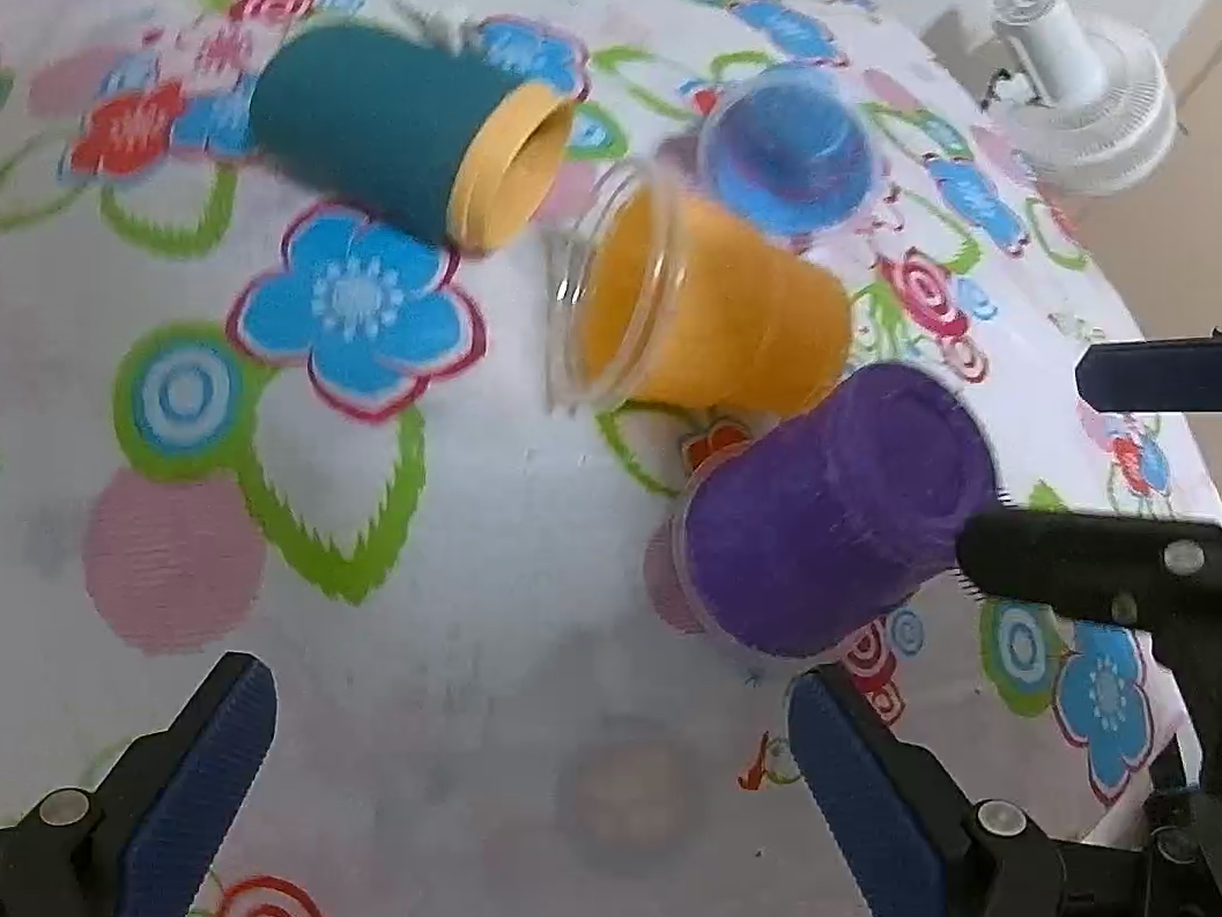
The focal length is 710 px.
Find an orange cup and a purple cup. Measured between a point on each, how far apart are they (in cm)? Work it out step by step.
Orange cup: at (678, 304), depth ≈ 17.9 cm
Purple cup: at (806, 534), depth ≈ 15.9 cm
Difference across the image ≈ 6.4 cm
Depth difference = 17.9 − 15.9 = 2.0 cm
Straight-line distance = √(difference across the image² + depth difference²) = √(6.4² + 2.0²) = 6.7 cm
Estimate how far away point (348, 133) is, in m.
0.22
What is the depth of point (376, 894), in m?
0.16
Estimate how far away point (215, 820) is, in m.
0.09
